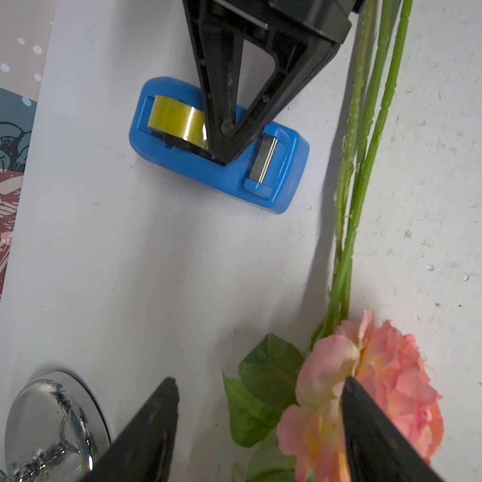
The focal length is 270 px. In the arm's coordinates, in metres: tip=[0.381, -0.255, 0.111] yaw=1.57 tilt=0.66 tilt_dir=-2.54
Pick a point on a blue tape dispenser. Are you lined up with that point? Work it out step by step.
Blue tape dispenser: pixel (259, 178)
Going straight down, the gripper lands at: (315, 323)
Offset right in the picture ≈ -0.021 m
Offset up in the picture ≈ 0.085 m
Picture right, in the arm's axes = (cos(yaw), sin(yaw)) = (cos(1.57), sin(1.57)) = (0.001, 1.000)
Picture up, in the arm's axes = (-sin(yaw), cos(yaw)) = (-1.000, 0.001)
Move = offset right × picture right + offset up × picture up = -0.021 × (0.001, 1.000) + 0.085 × (-1.000, 0.001) = (-0.085, -0.021) m
Goal = tip + move = (0.381, -0.255) + (-0.085, -0.021) = (0.296, -0.276) m
Length of the move = √((-0.085)² + (-0.021)²) = 0.088 m
Lined up (within 0.02 m)? 0.088 ≥ 0.02, so no
